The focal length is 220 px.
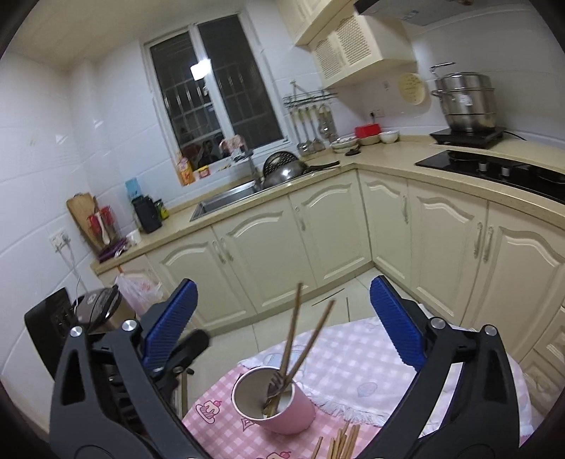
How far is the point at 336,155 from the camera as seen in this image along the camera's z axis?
59.25 inches

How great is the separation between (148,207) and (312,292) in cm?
119.5

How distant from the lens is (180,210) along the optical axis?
1.518 meters

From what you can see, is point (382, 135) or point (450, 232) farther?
point (382, 135)

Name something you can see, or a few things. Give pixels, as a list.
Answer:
- cup (290, 416)
- loose chopsticks (338, 441)
- black chair (46, 324)

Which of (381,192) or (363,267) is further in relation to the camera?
(363,267)

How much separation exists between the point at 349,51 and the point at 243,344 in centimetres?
196.0

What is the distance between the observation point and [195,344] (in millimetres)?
135

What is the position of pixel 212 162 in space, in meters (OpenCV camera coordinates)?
(-0.565, -0.428, 1.604)

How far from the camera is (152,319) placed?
0.232 ft

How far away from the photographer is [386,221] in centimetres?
109.1

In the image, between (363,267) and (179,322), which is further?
(363,267)

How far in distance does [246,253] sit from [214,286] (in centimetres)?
28.2

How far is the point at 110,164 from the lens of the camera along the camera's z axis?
3.899ft

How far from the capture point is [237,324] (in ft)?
4.266

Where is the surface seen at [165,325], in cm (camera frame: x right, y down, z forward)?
(-5.0, 4.5, 7.3)

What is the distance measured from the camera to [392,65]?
3.179 feet

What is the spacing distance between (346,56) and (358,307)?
5.223 ft
